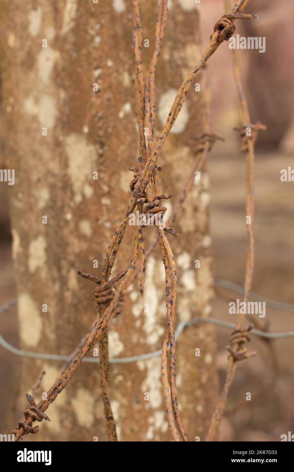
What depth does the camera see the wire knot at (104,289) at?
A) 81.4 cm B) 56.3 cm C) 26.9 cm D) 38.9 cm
D) 38.9 cm
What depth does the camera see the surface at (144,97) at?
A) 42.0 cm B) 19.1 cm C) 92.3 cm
A) 42.0 cm
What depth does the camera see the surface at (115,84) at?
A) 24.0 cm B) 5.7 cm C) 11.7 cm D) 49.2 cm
D) 49.2 cm
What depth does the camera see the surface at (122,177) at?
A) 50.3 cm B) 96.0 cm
A) 50.3 cm
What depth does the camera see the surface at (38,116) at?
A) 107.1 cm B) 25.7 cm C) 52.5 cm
C) 52.5 cm
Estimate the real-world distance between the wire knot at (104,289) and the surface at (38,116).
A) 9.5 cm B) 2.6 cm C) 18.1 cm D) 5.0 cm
C) 18.1 cm
